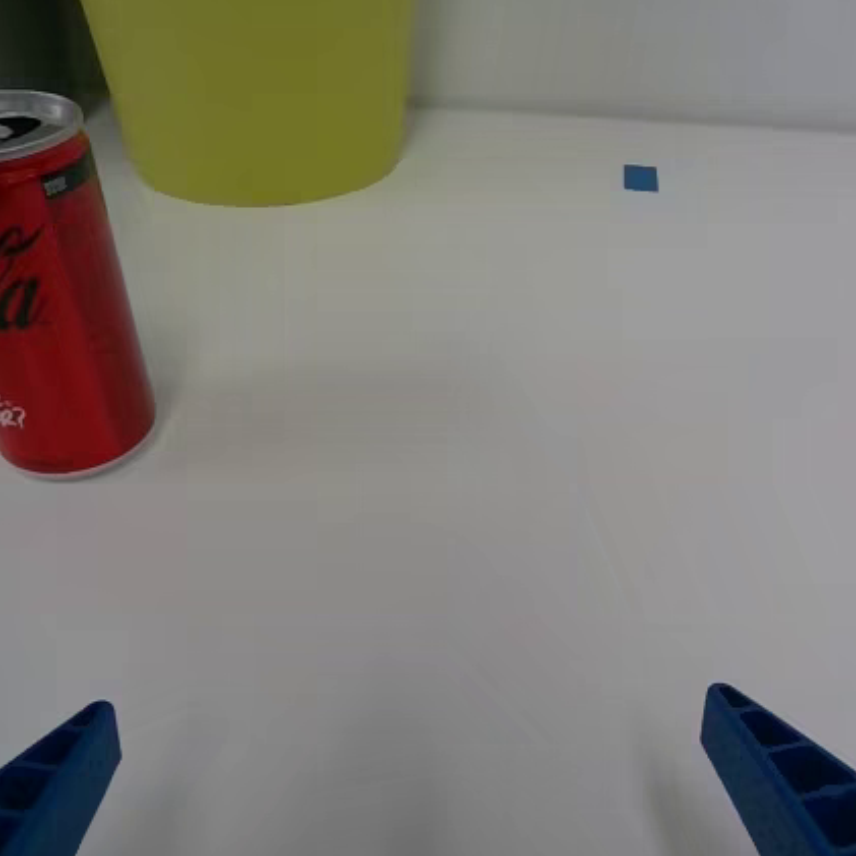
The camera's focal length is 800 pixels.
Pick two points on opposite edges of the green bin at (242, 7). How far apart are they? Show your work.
Real size: about 16.0 cm
Edge pixels: (88, 20), (413, 20)
Apparent size = 413 - 88 = 325 px
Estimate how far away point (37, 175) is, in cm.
19.5
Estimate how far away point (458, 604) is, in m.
0.221
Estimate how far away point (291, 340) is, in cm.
32.1
